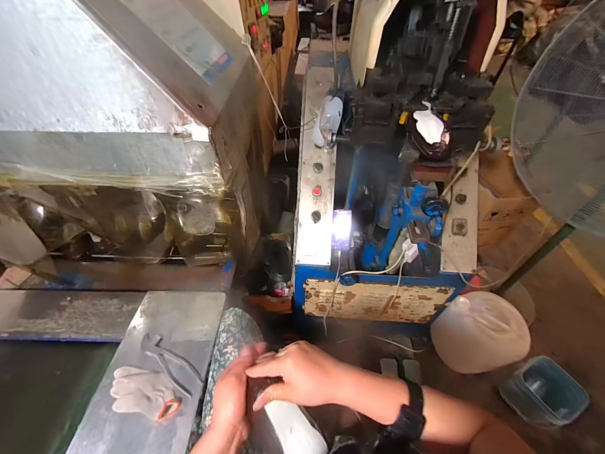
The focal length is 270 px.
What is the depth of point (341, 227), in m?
1.021
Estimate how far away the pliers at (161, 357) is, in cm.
60.9
